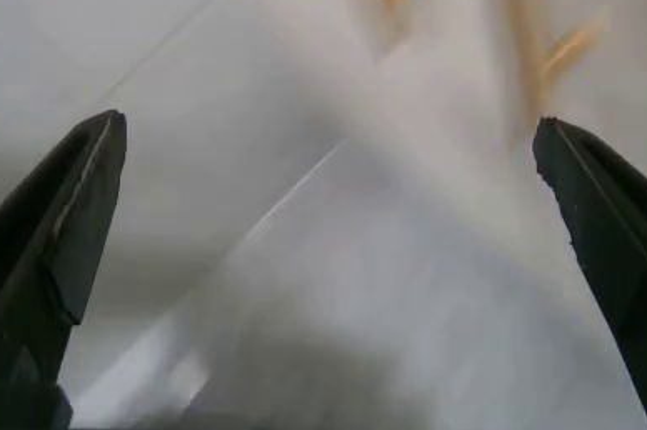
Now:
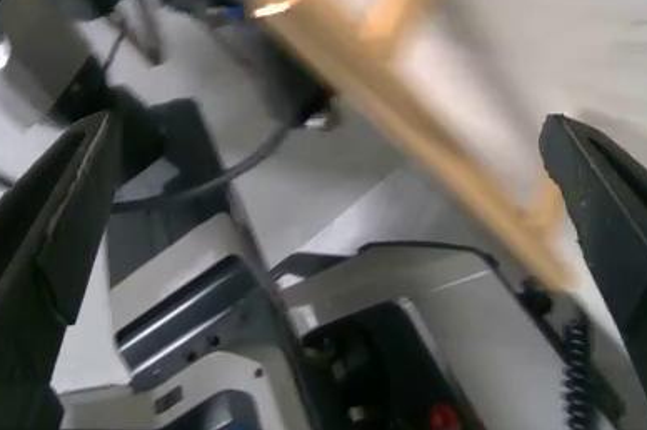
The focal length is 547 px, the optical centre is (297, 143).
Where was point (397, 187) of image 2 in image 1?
[172, 319]
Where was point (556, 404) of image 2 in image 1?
out of view
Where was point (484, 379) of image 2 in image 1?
out of view
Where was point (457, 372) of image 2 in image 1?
out of view
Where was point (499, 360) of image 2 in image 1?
out of view
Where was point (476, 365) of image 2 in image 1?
out of view
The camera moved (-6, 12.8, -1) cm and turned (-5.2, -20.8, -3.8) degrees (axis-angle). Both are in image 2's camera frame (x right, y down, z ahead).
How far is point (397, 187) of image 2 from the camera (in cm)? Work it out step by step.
Same point in image 1: (172, 319)
Lens distortion: small
With the camera's turn undone = (172, 319) rotated by (5.2, 20.8, 3.8) degrees = (364, 261)
Shift in y = 261 - 187 = 74 px
Pixels from centre = 261 - 143 = 118 px
Depth = (focal length × move down - pixels from centre × move ahead) / shift = (547 × 12.8 - 118 × (-1)) / 74 = (7001.6 - (-118)) / 74 = 7119.6 / 74 = 96.2 cm
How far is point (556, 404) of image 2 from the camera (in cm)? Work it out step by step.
Same point in image 1: out of view, so can't triangulate
Estimated depth ≈ 64.9 cm
